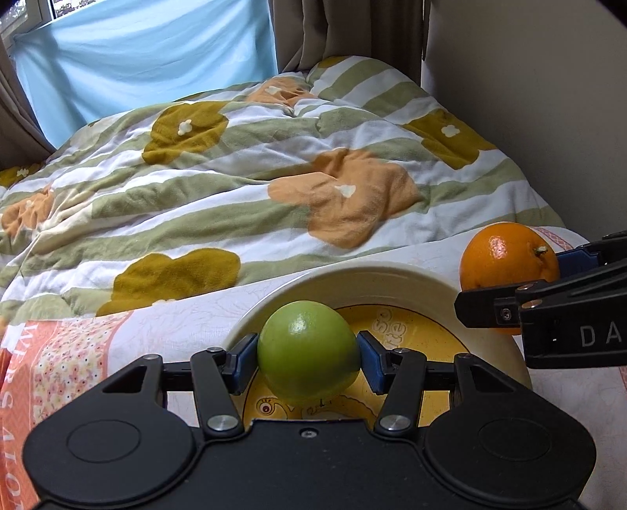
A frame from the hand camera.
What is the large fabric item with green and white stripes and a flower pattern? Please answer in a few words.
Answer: A duvet or bed cover
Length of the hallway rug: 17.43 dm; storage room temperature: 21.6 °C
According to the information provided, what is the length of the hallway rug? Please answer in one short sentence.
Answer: The hallway rug is 17.43 dm long.
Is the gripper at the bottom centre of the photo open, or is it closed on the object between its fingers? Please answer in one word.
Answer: Closed
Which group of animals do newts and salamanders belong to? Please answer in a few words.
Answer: The amphibians
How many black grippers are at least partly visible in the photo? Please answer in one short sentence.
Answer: There are two black grippers visible.
need width of the green apple located at (308, 353)
Answer in cm. Just the number.
Answer: 4.6
